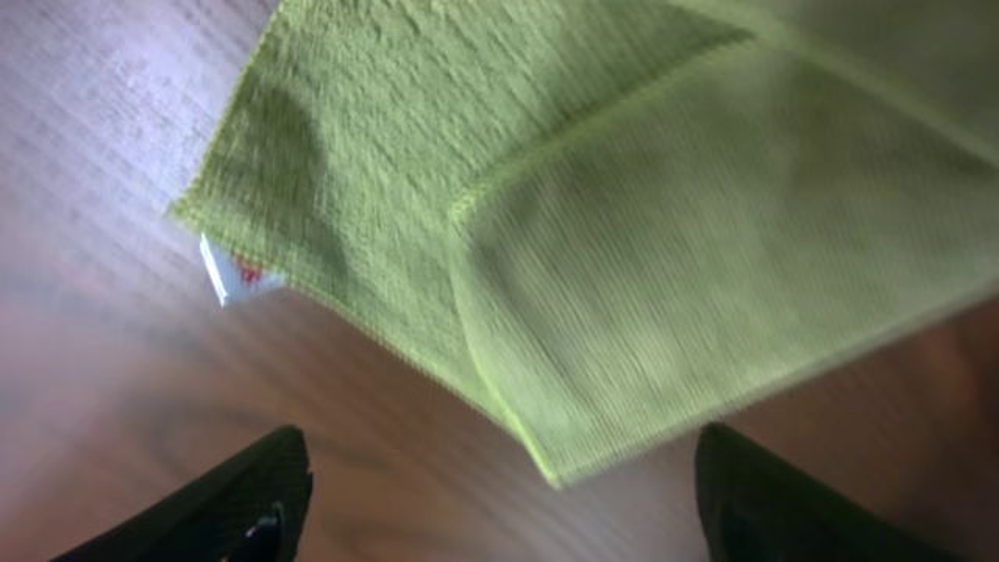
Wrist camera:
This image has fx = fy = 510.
<question>What's the lateral misalignment of the fabric seen at [632, 202] relative to the jaws in centimetres?</question>
<answer>Right: 4.0 cm</answer>
<question>Along the approach axis only, how far from the fingertips to the fabric seen at [632, 202] in centimetres?</question>
<answer>7.4 cm</answer>
<question>Which direction, up or down in its own view, must the hand go to point right at the fabric seen at [632, 202]?</question>
<answer>Up</answer>
